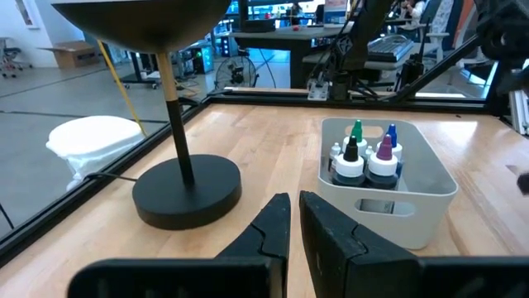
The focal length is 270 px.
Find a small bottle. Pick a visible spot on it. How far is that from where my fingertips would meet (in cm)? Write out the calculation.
Where the fingertips would meet: at (291, 198), depth ~ 11.0 cm
Small bottle: at (348, 177), depth ~ 27.7 cm
Ahead = object depth - fingertip depth = 27.7 - 11.0 = 16.7 cm
Right of the fingertips ~ 7.4 cm
Down from the fingertips ~ 0.7 cm
Distance = sqrt(ahead**2 + right**2 + down**2) = sqrt(16.7**2 + 7.4**2 + 0.7**2) = 18.3 cm
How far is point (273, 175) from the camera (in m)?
0.44
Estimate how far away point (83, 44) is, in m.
5.04
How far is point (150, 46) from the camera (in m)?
0.27
